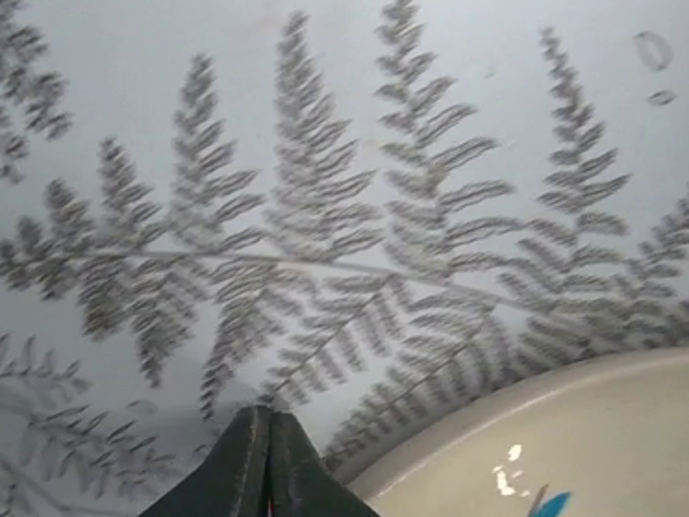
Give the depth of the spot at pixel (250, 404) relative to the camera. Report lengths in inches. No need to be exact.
6 in
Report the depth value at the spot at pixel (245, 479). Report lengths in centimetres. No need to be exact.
10 cm
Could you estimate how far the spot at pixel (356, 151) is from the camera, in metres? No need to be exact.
0.14 m
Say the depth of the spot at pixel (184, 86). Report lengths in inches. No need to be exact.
5 in
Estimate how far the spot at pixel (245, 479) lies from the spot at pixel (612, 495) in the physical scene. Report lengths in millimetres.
104 mm
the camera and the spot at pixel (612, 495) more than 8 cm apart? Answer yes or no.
yes
